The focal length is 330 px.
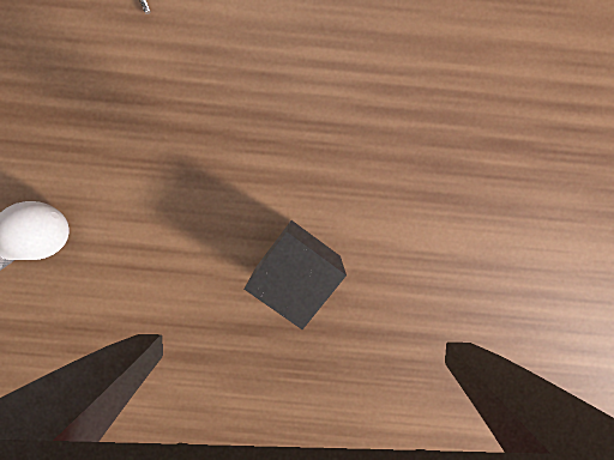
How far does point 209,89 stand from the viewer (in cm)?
17.1

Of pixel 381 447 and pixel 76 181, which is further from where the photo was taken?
pixel 381 447

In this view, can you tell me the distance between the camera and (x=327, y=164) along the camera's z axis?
17.8cm

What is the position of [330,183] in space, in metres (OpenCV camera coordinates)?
(0.013, -0.025, 0.180)

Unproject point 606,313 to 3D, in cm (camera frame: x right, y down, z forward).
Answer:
(17.3, 4.8, 19.1)

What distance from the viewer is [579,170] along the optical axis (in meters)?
0.176

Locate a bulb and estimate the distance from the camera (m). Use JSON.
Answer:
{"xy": [30, 231], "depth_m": 0.159}

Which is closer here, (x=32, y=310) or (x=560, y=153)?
(x=560, y=153)

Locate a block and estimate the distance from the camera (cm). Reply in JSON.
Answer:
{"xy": [296, 276], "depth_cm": 15.4}

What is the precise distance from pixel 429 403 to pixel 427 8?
220mm

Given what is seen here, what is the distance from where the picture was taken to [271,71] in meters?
0.169

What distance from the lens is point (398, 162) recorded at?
0.580 ft

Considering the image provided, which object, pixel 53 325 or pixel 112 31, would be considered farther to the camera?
pixel 53 325

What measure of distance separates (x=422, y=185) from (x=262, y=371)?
5.69 inches

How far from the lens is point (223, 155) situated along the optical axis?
17.8cm

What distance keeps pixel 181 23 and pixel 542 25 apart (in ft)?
0.588

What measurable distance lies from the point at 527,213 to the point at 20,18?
0.282 m

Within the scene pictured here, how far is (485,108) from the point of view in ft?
0.562

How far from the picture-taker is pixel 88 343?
200mm
